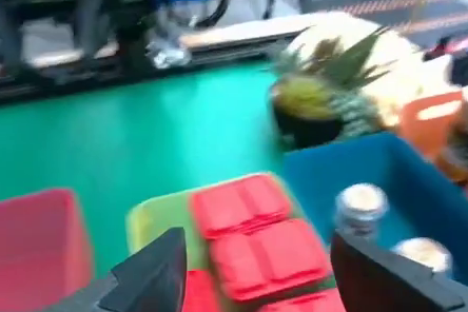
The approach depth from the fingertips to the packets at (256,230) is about 4.3 in.
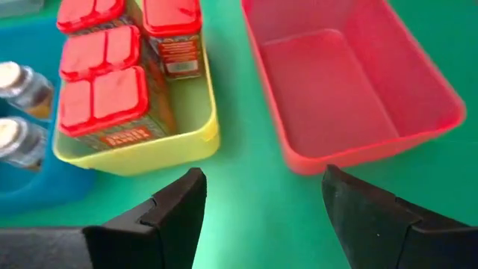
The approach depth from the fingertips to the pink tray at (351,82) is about 6.7 in.
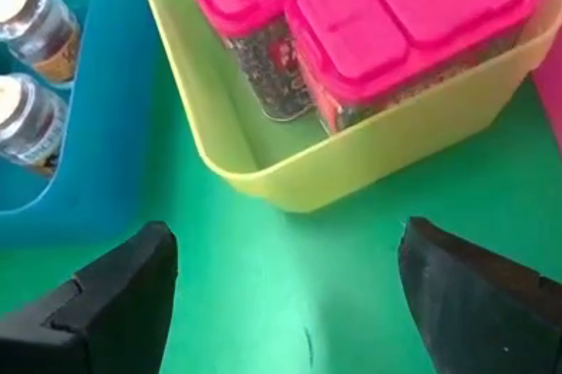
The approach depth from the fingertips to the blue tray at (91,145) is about 3.5 in.
